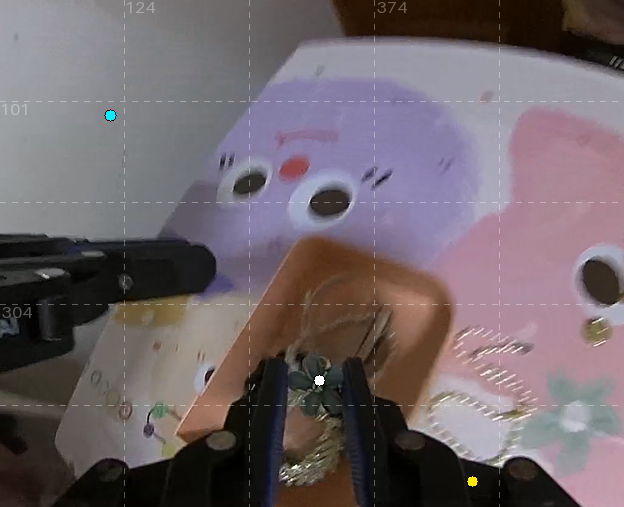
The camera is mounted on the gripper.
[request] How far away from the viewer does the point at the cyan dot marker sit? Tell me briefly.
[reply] Around 0.737 metres.
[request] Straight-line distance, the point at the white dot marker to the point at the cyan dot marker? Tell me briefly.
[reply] About 0.856 metres apart.
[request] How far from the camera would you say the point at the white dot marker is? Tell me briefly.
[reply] 0.123 metres.
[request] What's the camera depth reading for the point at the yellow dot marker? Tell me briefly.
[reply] 0.066 metres.
